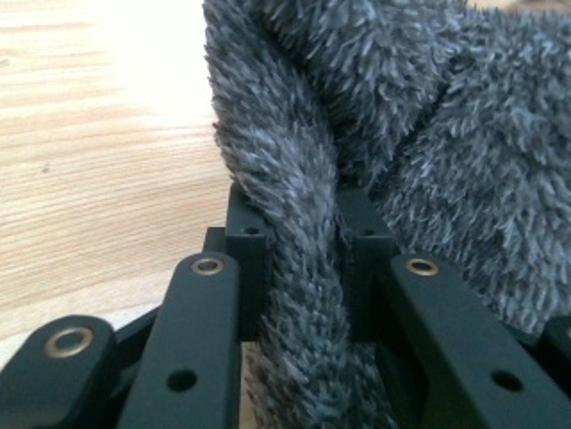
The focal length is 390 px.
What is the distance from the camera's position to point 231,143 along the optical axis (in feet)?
0.318

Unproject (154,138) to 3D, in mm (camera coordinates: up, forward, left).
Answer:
(41, 204, 71)

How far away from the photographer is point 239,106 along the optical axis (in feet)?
0.314

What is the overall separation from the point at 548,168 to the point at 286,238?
9.0cm

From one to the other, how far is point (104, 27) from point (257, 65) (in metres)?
0.215

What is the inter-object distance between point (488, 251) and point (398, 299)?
0.066 m

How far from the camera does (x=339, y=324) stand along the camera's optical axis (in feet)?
0.280

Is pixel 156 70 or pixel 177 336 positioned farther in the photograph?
pixel 156 70

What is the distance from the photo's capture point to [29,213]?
16.5 cm

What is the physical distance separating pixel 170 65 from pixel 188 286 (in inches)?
8.33

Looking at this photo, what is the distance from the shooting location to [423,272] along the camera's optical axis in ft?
0.248

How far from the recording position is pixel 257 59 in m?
0.097

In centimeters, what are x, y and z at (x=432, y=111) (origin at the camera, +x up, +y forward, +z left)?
(3.4, 12.9, -4.8)

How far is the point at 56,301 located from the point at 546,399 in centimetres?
15.6

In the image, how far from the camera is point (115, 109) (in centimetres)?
21.1

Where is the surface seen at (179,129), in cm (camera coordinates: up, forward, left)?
(4.7, 21.1, 5.9)

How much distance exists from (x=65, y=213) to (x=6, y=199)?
2.8 cm

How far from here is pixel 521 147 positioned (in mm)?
122

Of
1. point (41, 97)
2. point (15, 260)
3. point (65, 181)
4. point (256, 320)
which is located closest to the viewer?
point (256, 320)

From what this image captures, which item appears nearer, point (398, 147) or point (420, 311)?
point (420, 311)

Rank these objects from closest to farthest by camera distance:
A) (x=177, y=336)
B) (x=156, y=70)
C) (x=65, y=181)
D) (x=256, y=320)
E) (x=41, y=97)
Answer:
(x=177, y=336)
(x=256, y=320)
(x=65, y=181)
(x=41, y=97)
(x=156, y=70)

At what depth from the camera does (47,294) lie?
0.147 m

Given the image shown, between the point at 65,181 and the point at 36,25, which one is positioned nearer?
the point at 65,181
